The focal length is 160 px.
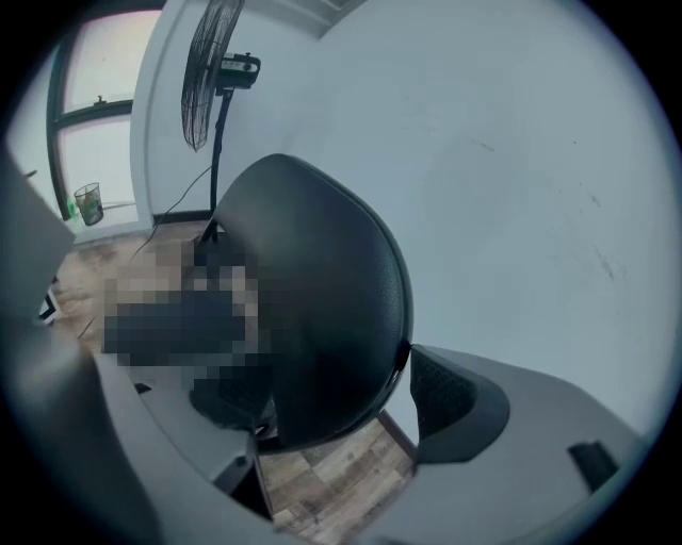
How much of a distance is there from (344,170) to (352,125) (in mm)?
191

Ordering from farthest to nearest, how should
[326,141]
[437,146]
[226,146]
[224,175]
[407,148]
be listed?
[224,175]
[226,146]
[326,141]
[407,148]
[437,146]

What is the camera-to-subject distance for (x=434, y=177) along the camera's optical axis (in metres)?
0.344

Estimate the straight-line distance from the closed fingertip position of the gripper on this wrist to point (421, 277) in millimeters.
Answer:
388

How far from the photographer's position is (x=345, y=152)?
1.779 ft

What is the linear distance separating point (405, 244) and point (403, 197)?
13.5 centimetres

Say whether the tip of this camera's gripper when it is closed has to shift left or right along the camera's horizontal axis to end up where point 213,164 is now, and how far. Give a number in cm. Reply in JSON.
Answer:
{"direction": "left", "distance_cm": 62.1}

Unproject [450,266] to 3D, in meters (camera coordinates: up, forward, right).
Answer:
(0.010, 0.355, 0.274)

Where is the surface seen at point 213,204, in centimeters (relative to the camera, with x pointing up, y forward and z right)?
(37.4, 73.6, -71.4)

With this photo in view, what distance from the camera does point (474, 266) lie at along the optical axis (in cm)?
31.1

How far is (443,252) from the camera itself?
0.362 m

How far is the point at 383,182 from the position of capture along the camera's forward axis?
0.455 metres

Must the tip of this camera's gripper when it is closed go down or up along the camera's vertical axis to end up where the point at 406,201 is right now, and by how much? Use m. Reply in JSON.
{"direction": "up", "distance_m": 0.248}

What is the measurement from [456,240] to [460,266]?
0.065 meters

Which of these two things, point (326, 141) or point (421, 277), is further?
point (326, 141)

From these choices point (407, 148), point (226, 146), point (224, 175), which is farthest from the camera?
point (224, 175)

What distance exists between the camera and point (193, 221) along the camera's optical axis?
1.017 meters

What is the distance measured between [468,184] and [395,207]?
203 mm

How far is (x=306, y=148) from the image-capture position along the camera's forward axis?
0.724 m

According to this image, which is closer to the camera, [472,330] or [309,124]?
[472,330]

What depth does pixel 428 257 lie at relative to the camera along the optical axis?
0.393 m

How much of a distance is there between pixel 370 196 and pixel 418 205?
0.170 meters

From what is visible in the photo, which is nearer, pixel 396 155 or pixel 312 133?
pixel 396 155

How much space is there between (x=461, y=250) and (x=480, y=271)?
0.066 meters

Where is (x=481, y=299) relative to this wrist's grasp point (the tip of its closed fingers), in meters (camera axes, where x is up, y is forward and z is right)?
(-0.015, 0.199, 0.341)

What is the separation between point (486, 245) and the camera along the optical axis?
0.285m

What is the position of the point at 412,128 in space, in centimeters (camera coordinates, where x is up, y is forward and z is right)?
(40.8, 34.7, 20.8)
